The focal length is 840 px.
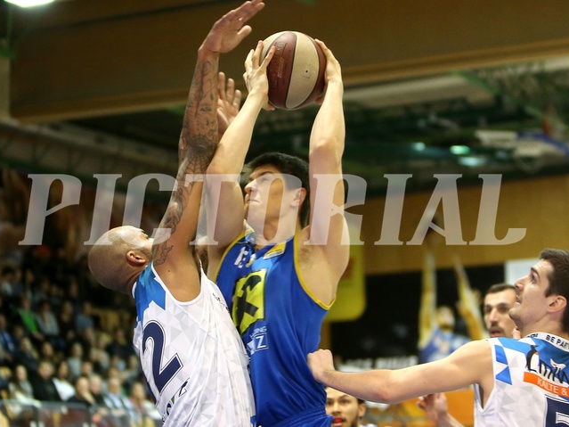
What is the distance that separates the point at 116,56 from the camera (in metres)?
11.5

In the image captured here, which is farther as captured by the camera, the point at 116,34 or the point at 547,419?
the point at 116,34

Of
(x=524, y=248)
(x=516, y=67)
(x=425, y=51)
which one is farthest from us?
(x=524, y=248)

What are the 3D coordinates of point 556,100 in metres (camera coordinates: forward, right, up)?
(16.36, 5.29, 2.20)

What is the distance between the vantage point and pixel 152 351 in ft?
12.7

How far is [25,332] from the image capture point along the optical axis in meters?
16.2

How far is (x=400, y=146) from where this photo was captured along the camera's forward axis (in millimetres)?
18498

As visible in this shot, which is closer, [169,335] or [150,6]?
[169,335]

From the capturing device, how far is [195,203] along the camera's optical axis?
151 inches

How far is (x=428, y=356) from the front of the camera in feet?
67.5

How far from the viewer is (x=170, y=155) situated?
21.0m

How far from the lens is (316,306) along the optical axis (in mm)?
4006

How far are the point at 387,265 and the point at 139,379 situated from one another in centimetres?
753

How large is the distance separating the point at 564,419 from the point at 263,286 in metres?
1.50

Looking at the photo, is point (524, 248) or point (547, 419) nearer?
point (547, 419)

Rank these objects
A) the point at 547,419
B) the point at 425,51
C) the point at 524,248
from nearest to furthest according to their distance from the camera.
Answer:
the point at 547,419 < the point at 425,51 < the point at 524,248

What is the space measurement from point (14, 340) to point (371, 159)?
956 centimetres

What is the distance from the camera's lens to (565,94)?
643 inches

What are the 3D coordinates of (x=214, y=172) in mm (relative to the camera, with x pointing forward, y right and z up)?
(3866, -324, 189)

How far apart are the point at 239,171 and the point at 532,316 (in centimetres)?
156

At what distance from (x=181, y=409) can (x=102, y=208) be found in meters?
16.3

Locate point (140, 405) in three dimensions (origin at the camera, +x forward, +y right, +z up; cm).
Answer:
(1503, -259, -343)

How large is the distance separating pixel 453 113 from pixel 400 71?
297 inches
